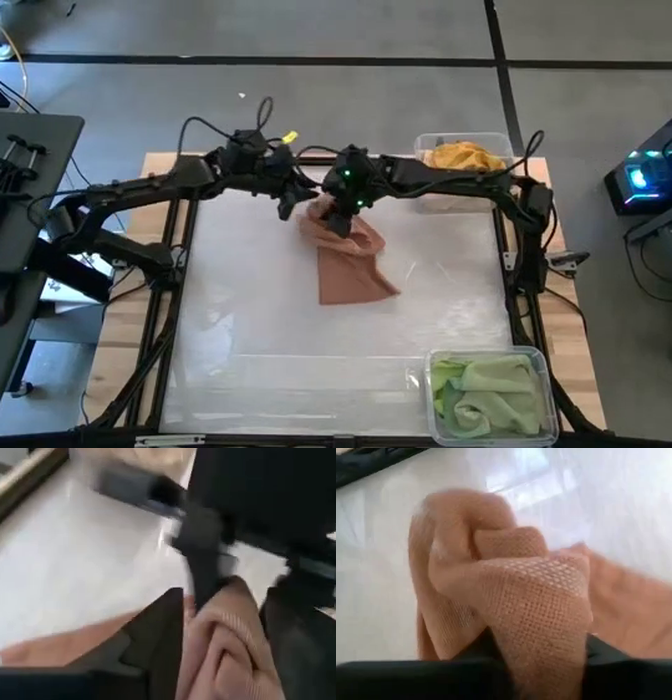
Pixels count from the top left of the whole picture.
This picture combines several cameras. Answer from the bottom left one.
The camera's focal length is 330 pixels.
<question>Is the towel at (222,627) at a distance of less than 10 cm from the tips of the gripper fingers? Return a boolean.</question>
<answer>True</answer>
